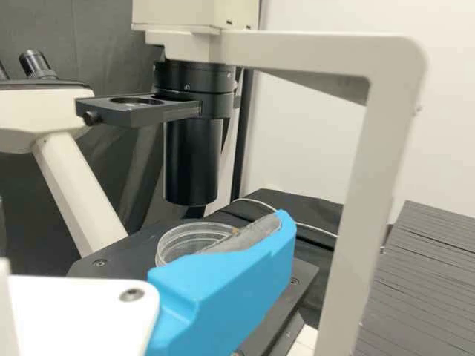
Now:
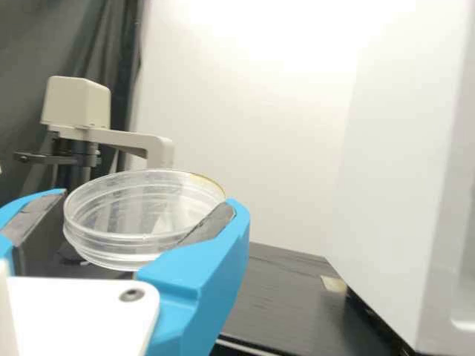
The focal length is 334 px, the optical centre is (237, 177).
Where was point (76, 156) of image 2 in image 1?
[198, 100]
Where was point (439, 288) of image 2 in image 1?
out of view
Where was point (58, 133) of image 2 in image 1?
[163, 48]
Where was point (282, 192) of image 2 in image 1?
out of view
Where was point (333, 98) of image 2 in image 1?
out of view
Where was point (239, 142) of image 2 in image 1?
[425, 49]
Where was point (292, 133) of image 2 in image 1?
out of view
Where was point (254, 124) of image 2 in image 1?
[456, 18]
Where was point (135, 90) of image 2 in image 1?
out of view
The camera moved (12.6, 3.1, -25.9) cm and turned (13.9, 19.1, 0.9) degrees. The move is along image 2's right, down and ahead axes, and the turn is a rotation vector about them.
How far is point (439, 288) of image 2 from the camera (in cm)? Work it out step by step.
Match in image 1: out of view, so can't triangulate
Estimated depth ≈ 33.0 cm
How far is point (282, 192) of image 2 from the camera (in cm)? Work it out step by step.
Match in image 1: out of view, so can't triangulate
Estimated depth ≈ 107.8 cm
